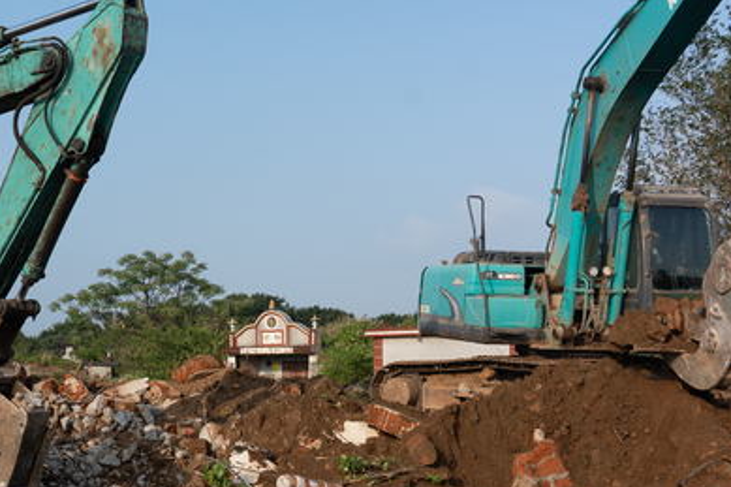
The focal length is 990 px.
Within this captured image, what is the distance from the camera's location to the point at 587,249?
963 cm

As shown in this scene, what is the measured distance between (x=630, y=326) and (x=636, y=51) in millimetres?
2474

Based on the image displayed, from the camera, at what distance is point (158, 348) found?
2813 cm

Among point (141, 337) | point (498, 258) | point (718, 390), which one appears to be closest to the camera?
point (718, 390)

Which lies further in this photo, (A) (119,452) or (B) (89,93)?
(A) (119,452)

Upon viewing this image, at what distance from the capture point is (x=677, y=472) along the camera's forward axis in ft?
26.8

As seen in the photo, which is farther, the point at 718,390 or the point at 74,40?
the point at 718,390

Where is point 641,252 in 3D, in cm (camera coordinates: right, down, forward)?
(274, 11, 1010)

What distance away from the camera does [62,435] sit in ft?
28.6

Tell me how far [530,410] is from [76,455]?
4025 mm

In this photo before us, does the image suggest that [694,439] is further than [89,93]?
Yes

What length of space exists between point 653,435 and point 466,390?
240 centimetres

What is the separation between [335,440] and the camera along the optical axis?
30.0 feet

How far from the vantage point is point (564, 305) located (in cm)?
978

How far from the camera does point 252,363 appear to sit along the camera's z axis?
2742 cm

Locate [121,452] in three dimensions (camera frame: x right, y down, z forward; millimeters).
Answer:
(-2153, 1838, 8500)

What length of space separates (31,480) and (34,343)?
4402cm

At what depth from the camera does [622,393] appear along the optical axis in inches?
351

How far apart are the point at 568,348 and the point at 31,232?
543 cm

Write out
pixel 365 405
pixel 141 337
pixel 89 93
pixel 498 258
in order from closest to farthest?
1. pixel 89 93
2. pixel 365 405
3. pixel 498 258
4. pixel 141 337

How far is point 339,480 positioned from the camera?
8319 millimetres

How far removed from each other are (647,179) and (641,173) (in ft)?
0.52

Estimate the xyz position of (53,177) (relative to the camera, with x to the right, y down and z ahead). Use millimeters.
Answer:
(-2088, -438, 6551)
